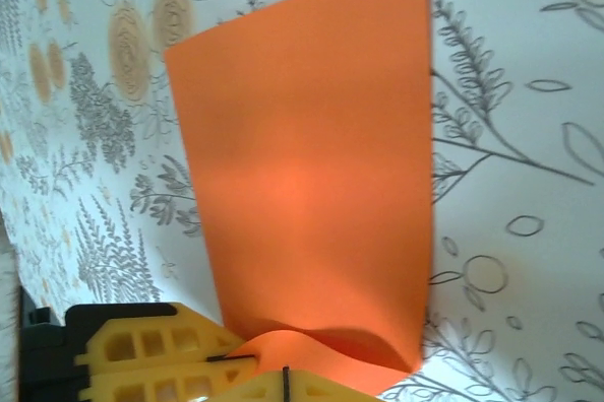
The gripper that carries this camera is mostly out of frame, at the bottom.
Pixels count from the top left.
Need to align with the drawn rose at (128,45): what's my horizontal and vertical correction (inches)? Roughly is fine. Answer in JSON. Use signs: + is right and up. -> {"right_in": -3, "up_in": 3}
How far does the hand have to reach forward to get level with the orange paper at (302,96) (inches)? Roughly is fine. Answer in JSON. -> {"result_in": 2}
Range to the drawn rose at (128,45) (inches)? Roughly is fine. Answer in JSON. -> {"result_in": 7}
